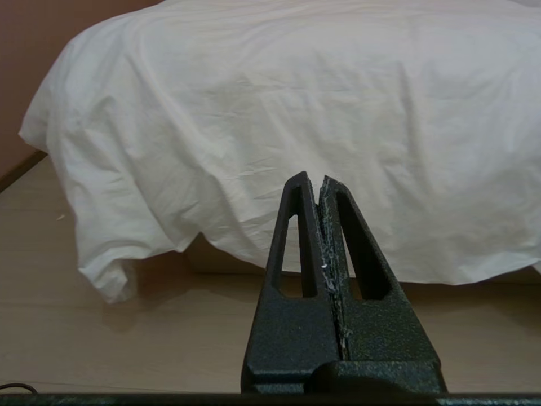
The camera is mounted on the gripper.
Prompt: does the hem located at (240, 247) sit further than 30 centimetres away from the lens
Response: Yes.

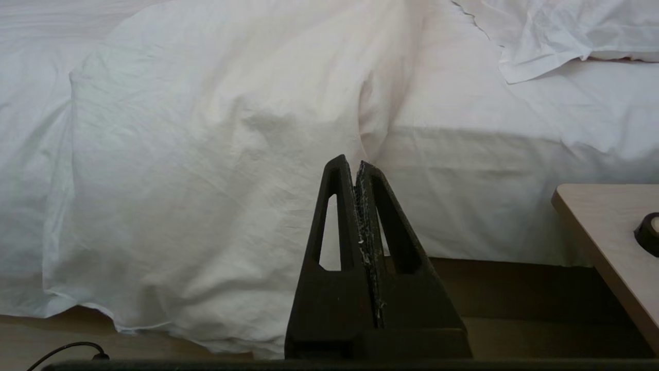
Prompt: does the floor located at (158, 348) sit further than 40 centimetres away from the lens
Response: Yes.

